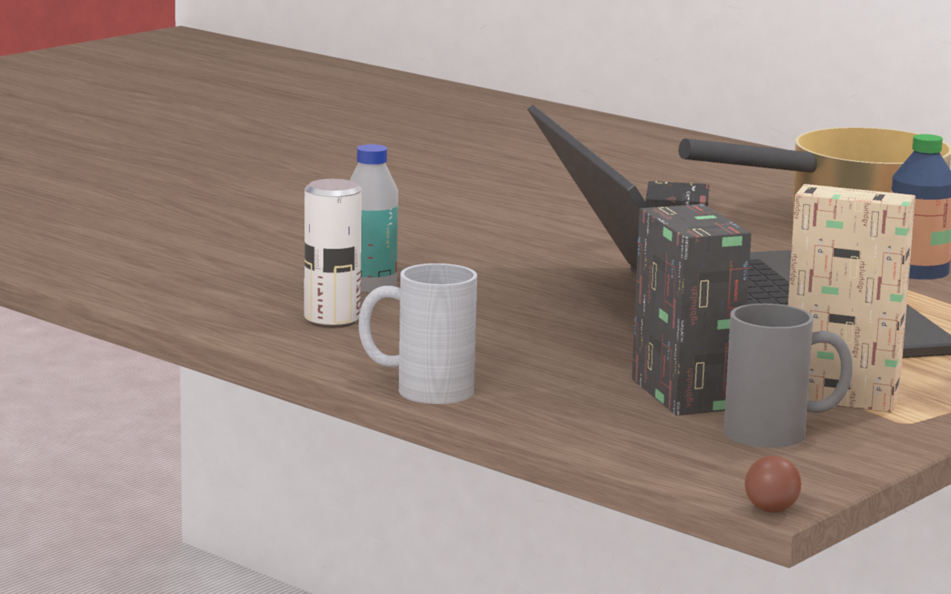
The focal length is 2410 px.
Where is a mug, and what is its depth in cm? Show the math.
Location: (775, 374)
Opposite edges: (785, 446), (793, 307)
Apparent size = sqrt((793 - 785)**2 + (446 - 307)**2) = 139 px
True size ~ 11.9 cm
Depth = focal length * true size / apparent size = 2410 * 11.9 / 139 = 206.3 cm
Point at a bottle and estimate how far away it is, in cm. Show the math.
Location: (929, 206)
Opposite edges: (920, 134), (920, 279)
Apparent size = 279 - 134 = 145 px
True size ~ 14.9 cm
Depth = focal length * true size / apparent size = 2410 * 14.9 / 145 = 247.6 cm
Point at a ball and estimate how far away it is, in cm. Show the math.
Location: (773, 483)
Opposite edges: (744, 484), (801, 484)
Apparent size = 801 - 744 = 57 px
True size ~ 4.3 cm
Depth = focal length * true size / apparent size = 2410 * 4.3 / 57 = 181.8 cm
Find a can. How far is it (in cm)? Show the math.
Location: (332, 252)
Opposite edges: (333, 179), (333, 327)
Apparent size = 327 - 179 = 148 px
True size ~ 14.0 cm
Depth = focal length * true size / apparent size = 2410 * 14.0 / 148 = 228.0 cm
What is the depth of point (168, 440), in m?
4.410
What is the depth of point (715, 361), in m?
2.063
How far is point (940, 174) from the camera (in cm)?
245.6
